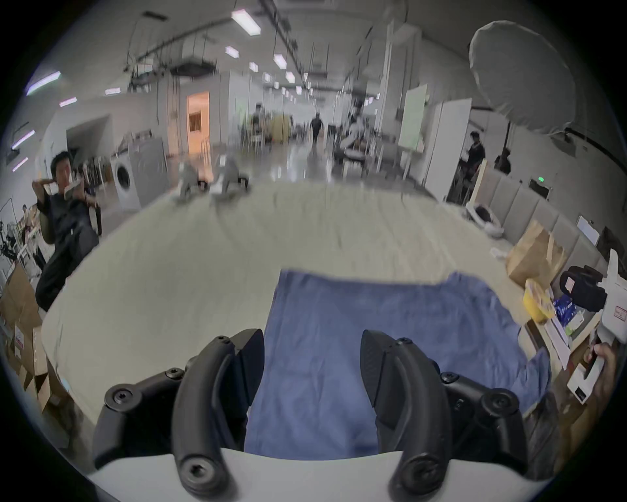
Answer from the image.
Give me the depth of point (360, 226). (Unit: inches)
23.8
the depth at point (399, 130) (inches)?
172.3
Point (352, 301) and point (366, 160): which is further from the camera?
point (366, 160)
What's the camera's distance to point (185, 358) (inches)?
8.7
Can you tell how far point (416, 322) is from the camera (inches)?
12.5
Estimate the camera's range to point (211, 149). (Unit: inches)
217.0
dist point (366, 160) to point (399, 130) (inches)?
83.3
